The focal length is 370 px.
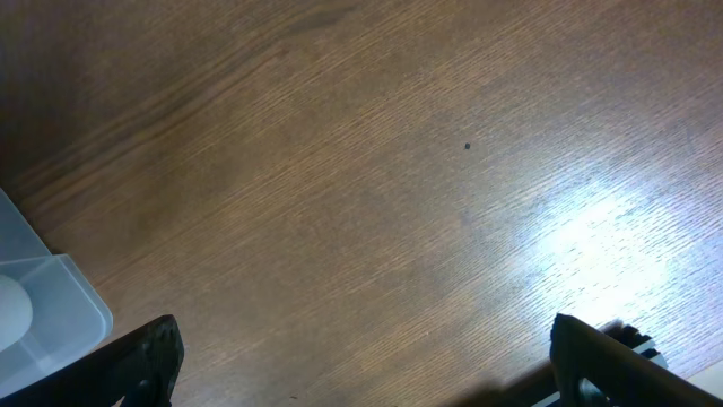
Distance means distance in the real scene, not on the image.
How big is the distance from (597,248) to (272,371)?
0.898 ft

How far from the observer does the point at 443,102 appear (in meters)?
0.28

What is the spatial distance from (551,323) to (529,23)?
23.1cm

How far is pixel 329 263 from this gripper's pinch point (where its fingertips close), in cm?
19.4

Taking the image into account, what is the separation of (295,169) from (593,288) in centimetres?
25.0

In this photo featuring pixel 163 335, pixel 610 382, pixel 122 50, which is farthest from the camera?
pixel 122 50

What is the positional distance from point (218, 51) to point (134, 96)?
0.242ft

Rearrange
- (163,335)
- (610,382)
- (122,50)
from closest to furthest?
(610,382) → (163,335) → (122,50)

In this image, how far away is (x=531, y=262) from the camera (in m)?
0.28

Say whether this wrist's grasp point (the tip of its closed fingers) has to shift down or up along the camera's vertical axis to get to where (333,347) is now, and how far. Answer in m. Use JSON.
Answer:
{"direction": "down", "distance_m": 0.081}

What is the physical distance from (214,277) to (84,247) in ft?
0.35

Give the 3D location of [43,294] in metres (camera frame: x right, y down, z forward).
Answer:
(-0.251, 0.073, 0.290)

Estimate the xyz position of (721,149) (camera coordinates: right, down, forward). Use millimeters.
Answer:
(274, -40, 274)

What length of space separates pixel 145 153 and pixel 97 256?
92 mm

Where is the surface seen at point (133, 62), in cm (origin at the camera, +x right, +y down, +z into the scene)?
(-17.1, -10.7, 27.8)

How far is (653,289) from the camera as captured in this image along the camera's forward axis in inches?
11.17

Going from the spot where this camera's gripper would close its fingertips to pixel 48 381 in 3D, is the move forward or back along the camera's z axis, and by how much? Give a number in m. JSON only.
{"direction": "back", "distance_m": 0.030}

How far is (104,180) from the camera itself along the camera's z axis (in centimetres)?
28.5

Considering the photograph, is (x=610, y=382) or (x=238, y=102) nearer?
(x=610, y=382)

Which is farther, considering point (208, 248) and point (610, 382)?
point (208, 248)

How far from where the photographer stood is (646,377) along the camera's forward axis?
6.4 centimetres

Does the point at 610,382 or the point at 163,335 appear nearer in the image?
the point at 610,382

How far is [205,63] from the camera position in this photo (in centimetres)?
27.7

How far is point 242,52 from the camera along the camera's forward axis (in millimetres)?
276

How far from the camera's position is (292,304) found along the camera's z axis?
290mm

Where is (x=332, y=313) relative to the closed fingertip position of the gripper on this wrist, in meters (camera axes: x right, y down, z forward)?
(-0.020, 0.053, 0.195)

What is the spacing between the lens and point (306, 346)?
0.29 metres
